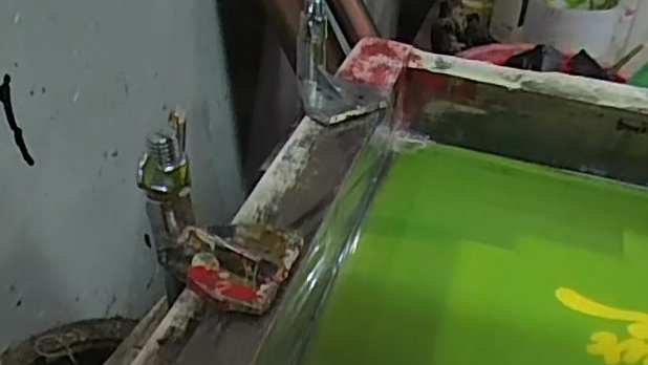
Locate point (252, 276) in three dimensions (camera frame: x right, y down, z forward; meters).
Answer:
(-0.021, 0.028, 0.193)

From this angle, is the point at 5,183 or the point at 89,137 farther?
the point at 89,137

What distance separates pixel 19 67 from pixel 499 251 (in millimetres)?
229

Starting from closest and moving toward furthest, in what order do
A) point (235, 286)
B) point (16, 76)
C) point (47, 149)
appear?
point (235, 286), point (16, 76), point (47, 149)

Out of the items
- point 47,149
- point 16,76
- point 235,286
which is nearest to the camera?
point 235,286

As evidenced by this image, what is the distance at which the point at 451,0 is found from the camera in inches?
22.33

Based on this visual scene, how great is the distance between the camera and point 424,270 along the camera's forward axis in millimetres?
272

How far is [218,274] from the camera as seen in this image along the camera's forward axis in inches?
7.60

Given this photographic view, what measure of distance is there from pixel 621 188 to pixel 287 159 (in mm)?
180

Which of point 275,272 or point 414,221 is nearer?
point 275,272

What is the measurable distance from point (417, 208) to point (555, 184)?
7.9 centimetres

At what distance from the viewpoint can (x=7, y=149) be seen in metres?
0.295

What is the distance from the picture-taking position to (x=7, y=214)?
0.304 meters

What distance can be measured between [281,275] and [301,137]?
8.9 cm

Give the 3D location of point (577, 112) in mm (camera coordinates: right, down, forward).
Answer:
(126, -35, 324)

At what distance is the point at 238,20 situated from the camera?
18.55 inches

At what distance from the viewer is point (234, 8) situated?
46.4cm

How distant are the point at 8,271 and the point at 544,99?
0.903ft

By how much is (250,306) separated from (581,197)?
203mm

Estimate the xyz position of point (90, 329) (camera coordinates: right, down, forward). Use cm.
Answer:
(-12.0, 7.6, 33.3)

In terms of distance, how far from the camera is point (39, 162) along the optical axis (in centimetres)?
31.7

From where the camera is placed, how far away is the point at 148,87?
397 mm
